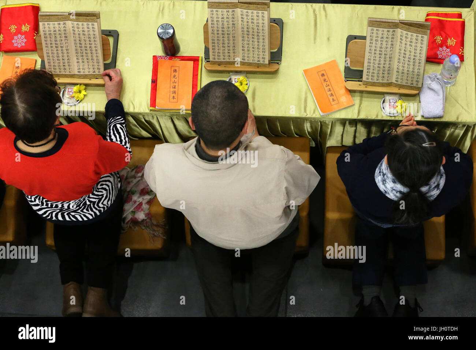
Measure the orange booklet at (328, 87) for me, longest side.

20 cm

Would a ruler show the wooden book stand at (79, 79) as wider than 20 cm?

yes

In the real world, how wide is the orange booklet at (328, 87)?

14 cm

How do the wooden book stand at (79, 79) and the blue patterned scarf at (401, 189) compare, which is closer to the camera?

the blue patterned scarf

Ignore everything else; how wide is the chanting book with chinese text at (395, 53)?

23 cm

